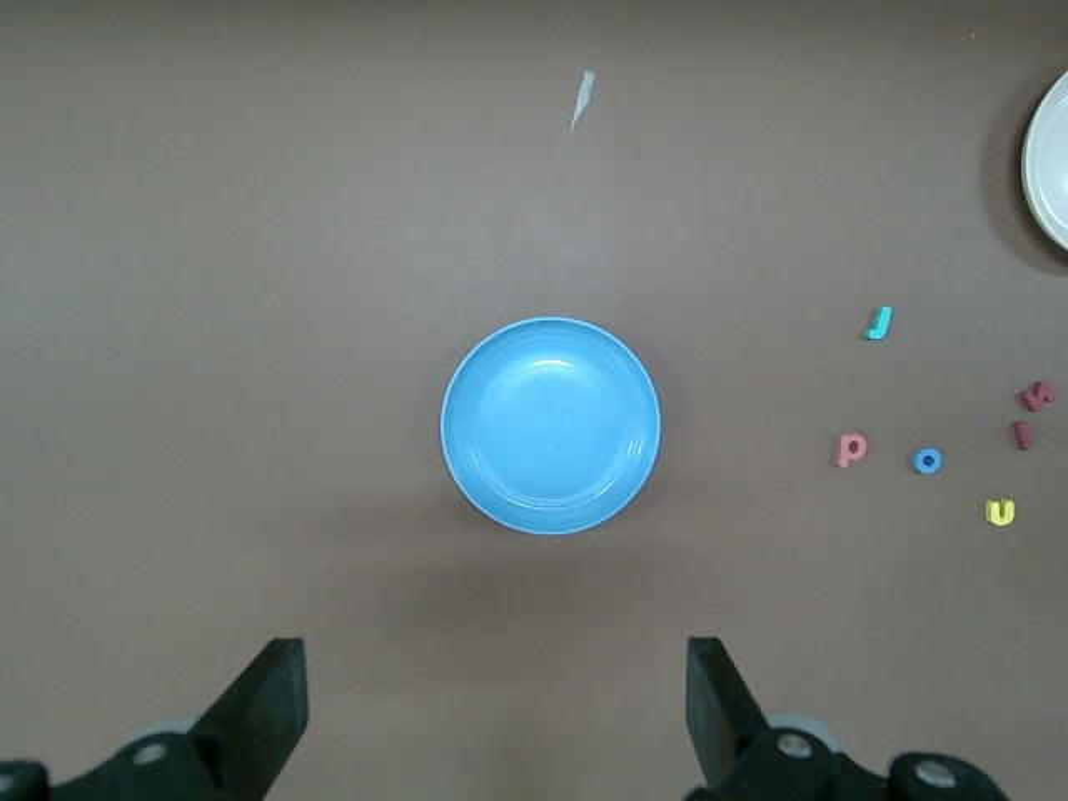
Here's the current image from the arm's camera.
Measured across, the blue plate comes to 0.197 meters.
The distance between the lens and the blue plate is 0.599 meters.
